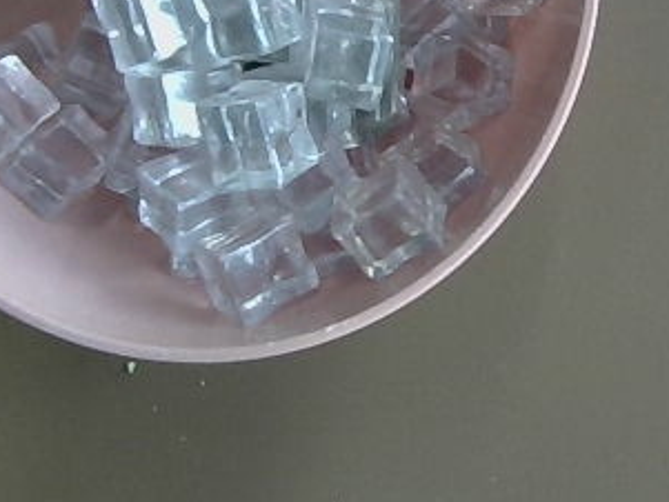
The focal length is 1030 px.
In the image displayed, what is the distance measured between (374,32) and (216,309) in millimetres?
89

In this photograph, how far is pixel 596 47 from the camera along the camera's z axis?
1.075 ft

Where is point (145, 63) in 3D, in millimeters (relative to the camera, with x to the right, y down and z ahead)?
(-48, -48, 268)

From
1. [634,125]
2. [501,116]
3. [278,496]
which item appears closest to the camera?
[501,116]

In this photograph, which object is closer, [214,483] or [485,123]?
[485,123]

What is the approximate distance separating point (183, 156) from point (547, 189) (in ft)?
0.412

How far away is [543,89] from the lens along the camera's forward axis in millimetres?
264

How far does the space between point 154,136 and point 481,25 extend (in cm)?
9.7

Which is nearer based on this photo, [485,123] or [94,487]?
[485,123]

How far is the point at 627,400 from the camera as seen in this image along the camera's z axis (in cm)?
34.0

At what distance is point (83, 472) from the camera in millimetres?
377

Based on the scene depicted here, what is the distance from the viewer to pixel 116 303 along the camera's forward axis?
289mm

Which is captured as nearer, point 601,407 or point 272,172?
point 272,172

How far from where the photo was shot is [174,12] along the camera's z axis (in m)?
0.263

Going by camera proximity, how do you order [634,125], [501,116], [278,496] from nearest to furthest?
[501,116] → [634,125] → [278,496]

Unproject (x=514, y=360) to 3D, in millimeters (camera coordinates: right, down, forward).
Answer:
(60, 37, 345)

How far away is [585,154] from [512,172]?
0.083m

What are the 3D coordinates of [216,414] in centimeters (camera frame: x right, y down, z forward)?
(-3.9, 5.5, 36.6)

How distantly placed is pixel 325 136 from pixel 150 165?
0.047 m

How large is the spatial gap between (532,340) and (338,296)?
0.096m

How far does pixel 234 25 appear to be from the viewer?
0.260 m

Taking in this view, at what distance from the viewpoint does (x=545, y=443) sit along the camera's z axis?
0.347m

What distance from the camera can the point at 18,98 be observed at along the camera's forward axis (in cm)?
29.8
